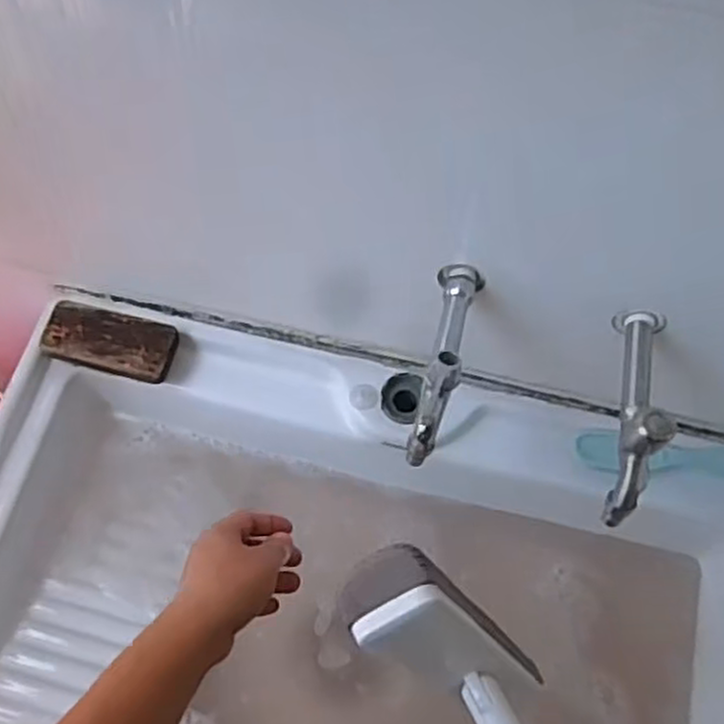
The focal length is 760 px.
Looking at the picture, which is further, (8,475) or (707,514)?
(707,514)

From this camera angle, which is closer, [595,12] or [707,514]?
[595,12]

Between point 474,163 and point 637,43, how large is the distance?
0.551ft

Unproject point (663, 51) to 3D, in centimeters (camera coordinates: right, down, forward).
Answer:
(26.0, -26.8, 74.1)

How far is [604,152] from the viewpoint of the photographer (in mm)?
791

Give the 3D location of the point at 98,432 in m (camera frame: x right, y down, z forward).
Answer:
(-0.296, 0.080, 0.822)

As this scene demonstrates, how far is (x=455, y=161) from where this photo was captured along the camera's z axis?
2.678 ft

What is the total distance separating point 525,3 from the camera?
0.761 metres

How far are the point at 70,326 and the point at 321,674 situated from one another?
45.2cm

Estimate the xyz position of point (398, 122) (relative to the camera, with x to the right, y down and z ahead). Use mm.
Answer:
(33, -238, 813)

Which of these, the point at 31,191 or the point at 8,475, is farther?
the point at 31,191

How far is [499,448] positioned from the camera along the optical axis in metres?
0.825

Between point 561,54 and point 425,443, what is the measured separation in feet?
1.319

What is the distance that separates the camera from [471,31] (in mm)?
783

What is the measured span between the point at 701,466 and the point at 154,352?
55.4 centimetres

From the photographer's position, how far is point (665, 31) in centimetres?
73.4

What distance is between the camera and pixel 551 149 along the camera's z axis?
2.633 ft

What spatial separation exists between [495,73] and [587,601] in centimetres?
54.6

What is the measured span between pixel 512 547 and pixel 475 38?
513 mm

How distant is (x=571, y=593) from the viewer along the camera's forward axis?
82.4 cm

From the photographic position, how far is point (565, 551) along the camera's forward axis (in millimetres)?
848
